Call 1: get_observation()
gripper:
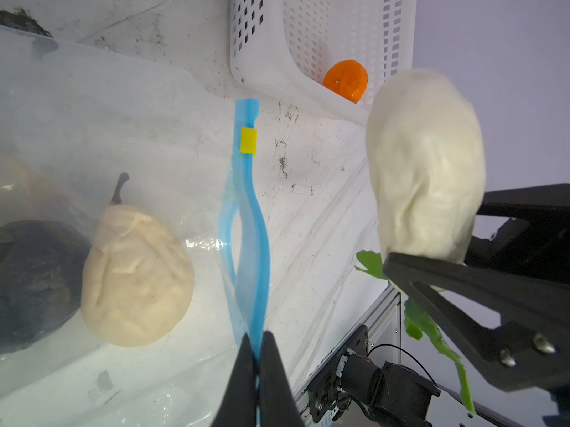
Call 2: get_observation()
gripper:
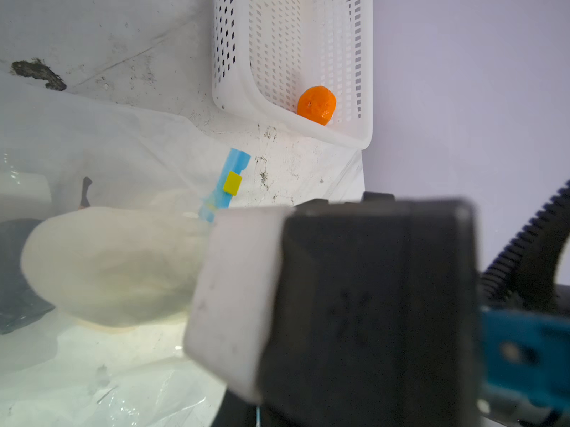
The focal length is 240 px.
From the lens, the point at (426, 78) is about 55.9 centimetres away.
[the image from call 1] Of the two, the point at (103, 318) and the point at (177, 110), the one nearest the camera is the point at (103, 318).
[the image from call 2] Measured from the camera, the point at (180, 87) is 25.6 centimetres away.
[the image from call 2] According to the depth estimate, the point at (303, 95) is 38.1 centimetres from the camera.
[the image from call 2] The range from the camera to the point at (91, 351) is 19.6 centimetres.
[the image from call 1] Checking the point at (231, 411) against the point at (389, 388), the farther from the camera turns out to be the point at (389, 388).
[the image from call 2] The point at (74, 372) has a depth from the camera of 18.7 centimetres.
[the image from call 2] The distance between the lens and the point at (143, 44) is 22.6 centimetres.
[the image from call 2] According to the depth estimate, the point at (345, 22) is 39.1 centimetres from the camera.
